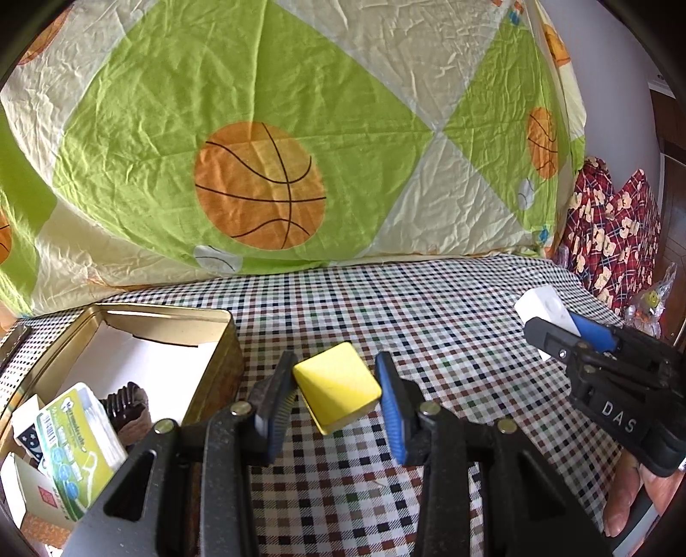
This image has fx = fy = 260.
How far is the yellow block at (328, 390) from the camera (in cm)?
10.5
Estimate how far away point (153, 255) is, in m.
0.288
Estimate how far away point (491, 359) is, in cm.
21.9
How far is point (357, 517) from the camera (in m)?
0.109
